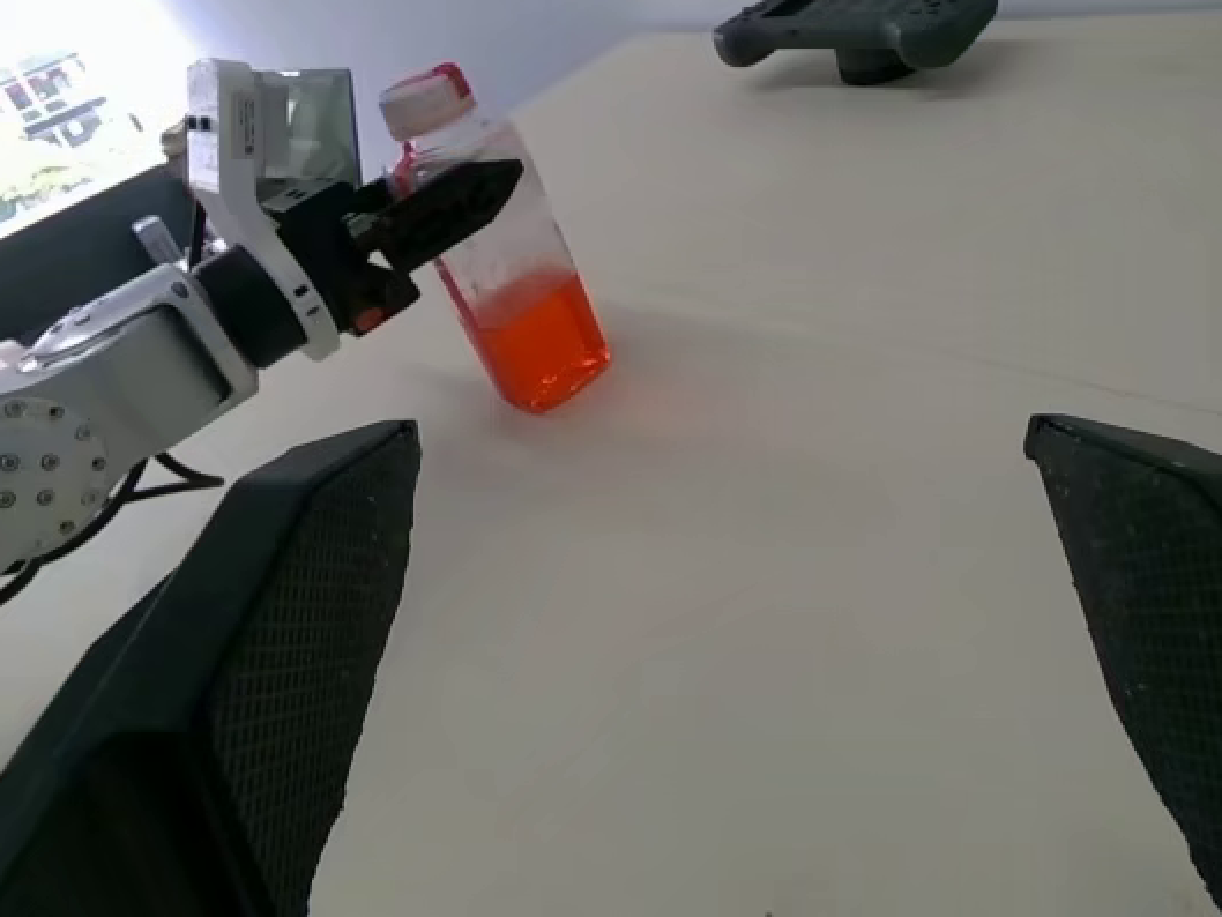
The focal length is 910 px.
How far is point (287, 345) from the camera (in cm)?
35.7
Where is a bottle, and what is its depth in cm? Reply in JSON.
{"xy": [513, 282], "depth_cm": 41.3}
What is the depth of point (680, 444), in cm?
37.3
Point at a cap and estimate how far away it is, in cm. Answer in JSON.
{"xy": [430, 98], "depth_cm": 37.2}
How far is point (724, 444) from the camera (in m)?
0.364
